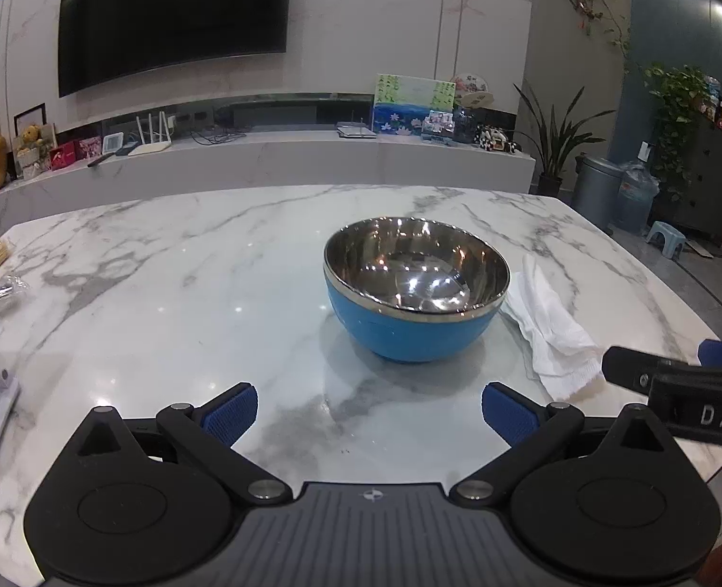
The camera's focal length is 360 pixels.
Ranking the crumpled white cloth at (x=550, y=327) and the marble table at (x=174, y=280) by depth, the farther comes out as the marble table.
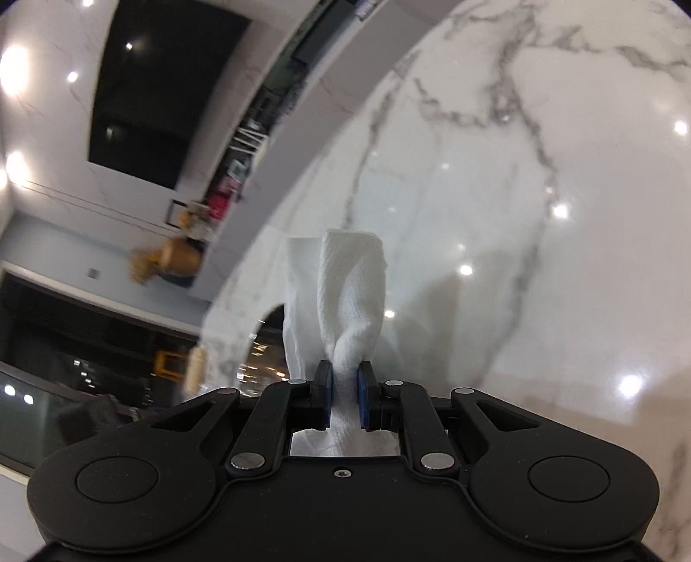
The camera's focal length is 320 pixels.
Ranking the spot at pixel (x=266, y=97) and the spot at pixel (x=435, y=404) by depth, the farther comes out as the spot at pixel (x=266, y=97).
